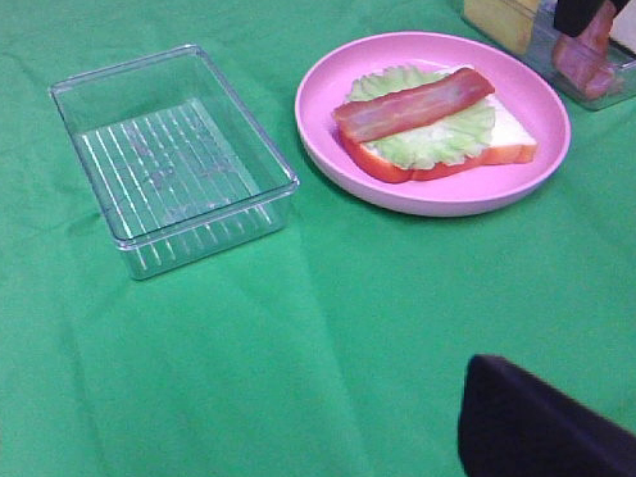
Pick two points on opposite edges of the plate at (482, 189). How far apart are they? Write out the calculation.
Real size ≈ 20.7 cm
Opposite edges: (295, 104), (569, 144)
Apparent size = sqrt((569 - 295)^2 + (144 - 104)^2) = 277 px
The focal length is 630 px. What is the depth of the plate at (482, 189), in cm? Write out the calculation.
Distance = focal length * real size / apparent size = 630 * 20.7 / 277 = 47.1 cm
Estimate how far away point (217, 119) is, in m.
0.540
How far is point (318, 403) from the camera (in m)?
0.379
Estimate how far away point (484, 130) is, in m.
0.490
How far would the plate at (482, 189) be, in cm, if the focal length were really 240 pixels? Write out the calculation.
Distance = focal length * real size / apparent size = 240 * 20.7 / 277 = 17.9 cm
